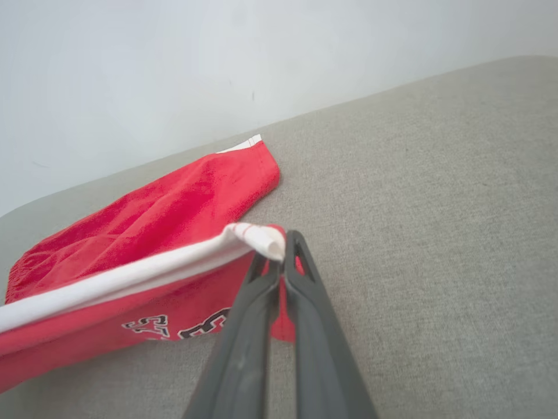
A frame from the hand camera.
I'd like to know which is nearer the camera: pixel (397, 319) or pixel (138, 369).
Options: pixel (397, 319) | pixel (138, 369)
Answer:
pixel (397, 319)
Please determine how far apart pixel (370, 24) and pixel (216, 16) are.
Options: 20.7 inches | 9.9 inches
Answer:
9.9 inches
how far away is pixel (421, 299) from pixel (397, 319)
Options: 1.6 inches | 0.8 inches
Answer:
0.8 inches
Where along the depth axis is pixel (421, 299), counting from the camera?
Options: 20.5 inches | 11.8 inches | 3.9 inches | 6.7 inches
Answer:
6.7 inches
